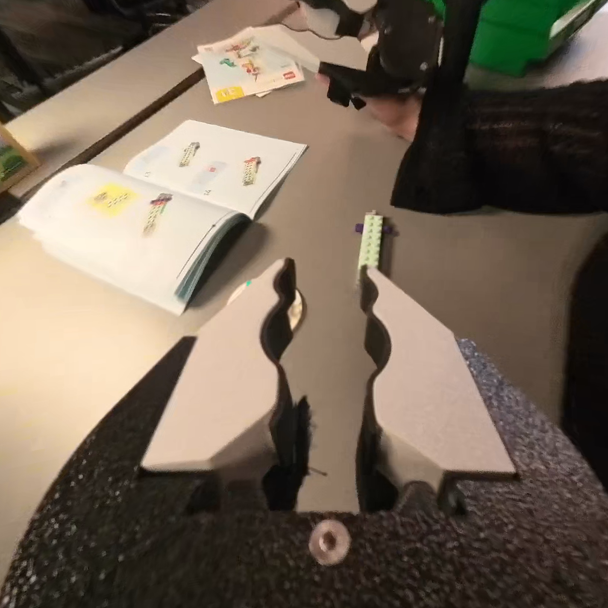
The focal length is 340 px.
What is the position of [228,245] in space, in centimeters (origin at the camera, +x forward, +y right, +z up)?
(33.6, -7.1, 5.6)

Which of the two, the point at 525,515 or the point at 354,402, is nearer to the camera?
the point at 525,515

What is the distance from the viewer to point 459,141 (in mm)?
304

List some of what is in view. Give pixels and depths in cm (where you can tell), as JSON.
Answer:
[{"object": "black sleeve", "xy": [559, 145], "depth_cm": 28.1}, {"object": "long light-green Lego assembly", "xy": [371, 243], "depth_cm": 30.8}, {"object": "grey table", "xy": [49, 359], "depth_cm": 29.4}, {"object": "open instruction booklet", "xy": [164, 212], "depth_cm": 31.5}, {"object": "round white plate", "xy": [296, 310]}]

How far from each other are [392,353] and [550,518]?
1.74 inches

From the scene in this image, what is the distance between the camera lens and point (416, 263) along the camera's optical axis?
0.299m

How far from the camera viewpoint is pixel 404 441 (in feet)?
0.218

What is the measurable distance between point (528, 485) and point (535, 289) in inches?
10.46

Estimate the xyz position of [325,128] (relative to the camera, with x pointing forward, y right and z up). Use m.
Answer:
(0.415, 0.028, 0.212)

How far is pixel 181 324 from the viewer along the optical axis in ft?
0.970

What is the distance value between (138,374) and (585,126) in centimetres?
41.7

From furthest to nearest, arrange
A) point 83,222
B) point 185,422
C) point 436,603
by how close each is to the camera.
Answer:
point 83,222, point 185,422, point 436,603

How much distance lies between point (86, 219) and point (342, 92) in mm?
259

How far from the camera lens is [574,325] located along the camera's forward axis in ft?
0.814

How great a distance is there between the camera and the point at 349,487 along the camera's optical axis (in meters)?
0.218

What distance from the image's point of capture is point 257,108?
45.3 centimetres

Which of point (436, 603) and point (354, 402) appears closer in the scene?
point (436, 603)

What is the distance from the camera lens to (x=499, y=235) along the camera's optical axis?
30.5 cm
